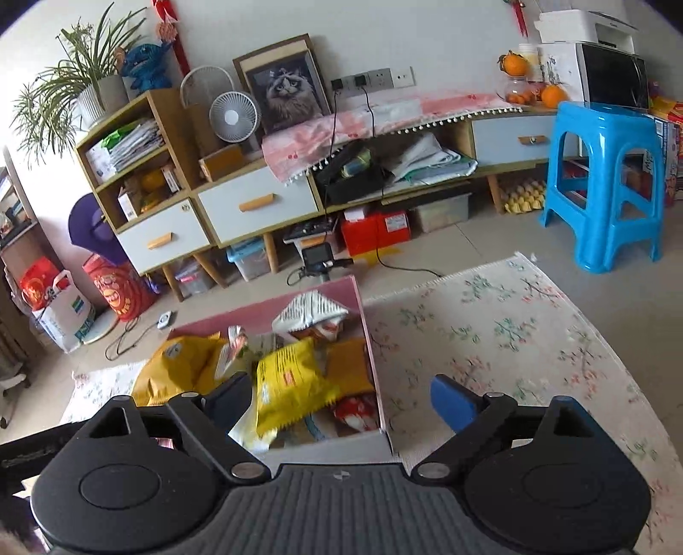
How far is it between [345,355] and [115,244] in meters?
1.260

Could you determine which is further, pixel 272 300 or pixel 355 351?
pixel 272 300

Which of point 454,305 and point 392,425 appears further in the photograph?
point 454,305

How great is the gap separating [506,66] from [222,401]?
4.541 feet

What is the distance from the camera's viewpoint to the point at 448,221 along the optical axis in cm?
109.2

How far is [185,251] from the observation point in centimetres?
104.7

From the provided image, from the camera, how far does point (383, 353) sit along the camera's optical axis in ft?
1.039

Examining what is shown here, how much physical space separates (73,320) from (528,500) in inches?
73.82

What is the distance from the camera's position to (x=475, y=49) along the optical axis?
0.871m

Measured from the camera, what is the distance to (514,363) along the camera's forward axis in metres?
0.261

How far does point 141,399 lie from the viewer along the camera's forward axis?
238 mm

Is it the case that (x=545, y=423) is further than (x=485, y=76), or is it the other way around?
(x=485, y=76)

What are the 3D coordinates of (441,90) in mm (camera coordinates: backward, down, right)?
(-1000, -831, 387)

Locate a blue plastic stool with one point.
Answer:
[606, 184]

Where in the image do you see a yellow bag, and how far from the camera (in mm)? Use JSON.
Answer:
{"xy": [290, 384], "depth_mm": 219}

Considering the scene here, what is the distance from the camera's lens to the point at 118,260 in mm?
1087

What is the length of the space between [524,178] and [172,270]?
1521 mm

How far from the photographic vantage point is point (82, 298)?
1297 mm

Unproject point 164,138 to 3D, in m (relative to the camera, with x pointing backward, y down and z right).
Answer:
(-0.804, -0.527, -0.574)
